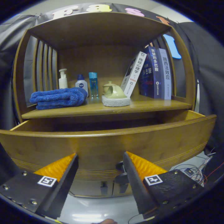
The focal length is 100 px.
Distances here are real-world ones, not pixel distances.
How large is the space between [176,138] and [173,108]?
5.42 inches

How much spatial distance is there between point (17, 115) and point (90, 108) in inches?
26.42

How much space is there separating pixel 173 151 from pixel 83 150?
6.53 inches

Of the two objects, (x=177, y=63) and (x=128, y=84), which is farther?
(x=177, y=63)

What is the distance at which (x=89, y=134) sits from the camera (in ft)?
0.437

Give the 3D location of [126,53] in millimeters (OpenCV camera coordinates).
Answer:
(95, -406, 515)

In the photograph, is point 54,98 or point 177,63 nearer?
point 54,98

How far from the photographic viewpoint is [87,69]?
1.698 feet

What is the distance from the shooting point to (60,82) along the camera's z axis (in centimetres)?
44.3

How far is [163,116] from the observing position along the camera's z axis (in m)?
0.401

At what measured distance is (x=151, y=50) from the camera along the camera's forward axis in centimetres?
33.0

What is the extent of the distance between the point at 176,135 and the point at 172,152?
4.4cm

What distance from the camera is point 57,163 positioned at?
9.5cm

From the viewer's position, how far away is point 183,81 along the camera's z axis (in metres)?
0.635

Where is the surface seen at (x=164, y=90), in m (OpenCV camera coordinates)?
(0.207, -0.098, 0.355)

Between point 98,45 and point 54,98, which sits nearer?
point 54,98

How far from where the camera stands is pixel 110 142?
0.449 ft
